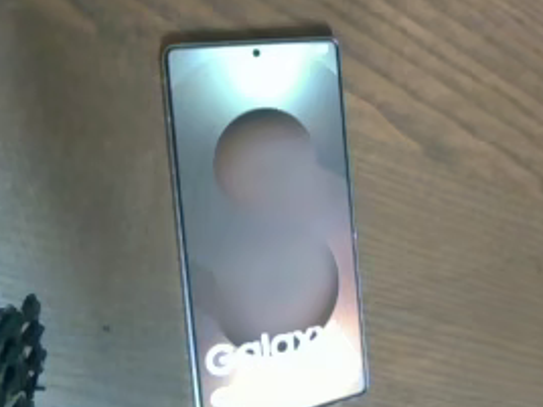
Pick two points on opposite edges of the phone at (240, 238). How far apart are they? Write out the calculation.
True size ≈ 7.7 cm
Edge pixels: (178, 244), (354, 228)
Size in the image = √((354 − 178)² + (244 − 228)²) = 177 px
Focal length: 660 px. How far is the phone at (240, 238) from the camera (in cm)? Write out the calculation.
Depth = focal length × true size ÷ size in the image = 660 × 7.7 ÷ 177 = 28.7 cm
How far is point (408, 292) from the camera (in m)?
0.32
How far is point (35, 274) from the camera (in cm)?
24.4
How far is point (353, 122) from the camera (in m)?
0.31
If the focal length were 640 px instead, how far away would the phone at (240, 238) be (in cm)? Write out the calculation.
Depth = focal length × true size ÷ size in the image = 640 × 7.7 ÷ 177 = 27.8 cm
